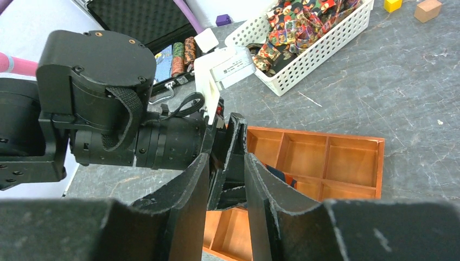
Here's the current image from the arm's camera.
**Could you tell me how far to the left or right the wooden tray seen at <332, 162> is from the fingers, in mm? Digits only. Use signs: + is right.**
200

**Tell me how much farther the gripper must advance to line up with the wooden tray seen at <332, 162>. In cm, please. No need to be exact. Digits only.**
15

